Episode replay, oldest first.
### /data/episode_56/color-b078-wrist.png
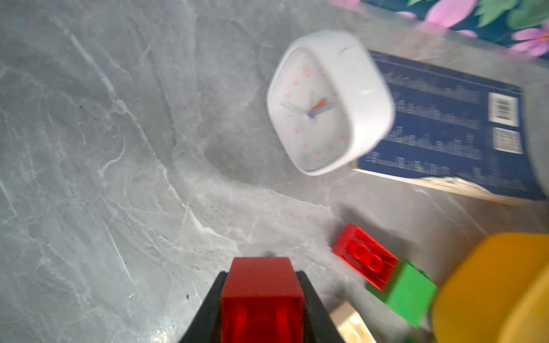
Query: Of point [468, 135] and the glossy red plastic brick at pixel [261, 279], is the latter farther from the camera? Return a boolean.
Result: false
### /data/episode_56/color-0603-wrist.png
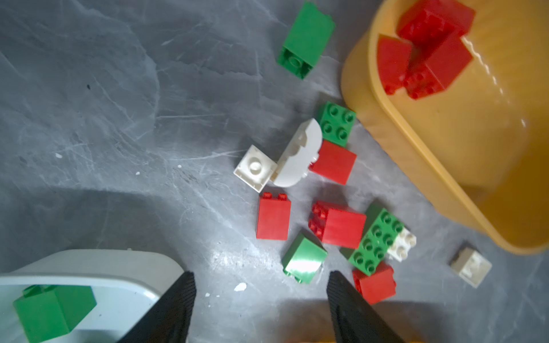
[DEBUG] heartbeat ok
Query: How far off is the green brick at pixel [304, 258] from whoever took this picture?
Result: approx. 0.197 meters
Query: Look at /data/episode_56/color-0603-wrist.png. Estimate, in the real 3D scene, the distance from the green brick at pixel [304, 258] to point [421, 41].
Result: approx. 0.235 meters
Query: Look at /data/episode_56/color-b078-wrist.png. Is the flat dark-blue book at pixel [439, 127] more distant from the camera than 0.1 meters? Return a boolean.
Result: true
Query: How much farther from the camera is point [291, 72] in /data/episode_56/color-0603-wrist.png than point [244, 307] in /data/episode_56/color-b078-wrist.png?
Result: 0.121 meters
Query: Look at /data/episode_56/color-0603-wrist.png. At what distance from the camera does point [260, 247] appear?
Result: approx. 0.206 meters
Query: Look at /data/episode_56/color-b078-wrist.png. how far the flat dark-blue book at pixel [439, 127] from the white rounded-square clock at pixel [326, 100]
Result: approx. 0.157 meters
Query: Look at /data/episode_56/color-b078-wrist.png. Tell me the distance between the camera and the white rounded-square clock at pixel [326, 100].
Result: approx. 0.136 meters
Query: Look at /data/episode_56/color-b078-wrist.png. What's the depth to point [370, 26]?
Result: approx. 0.228 meters
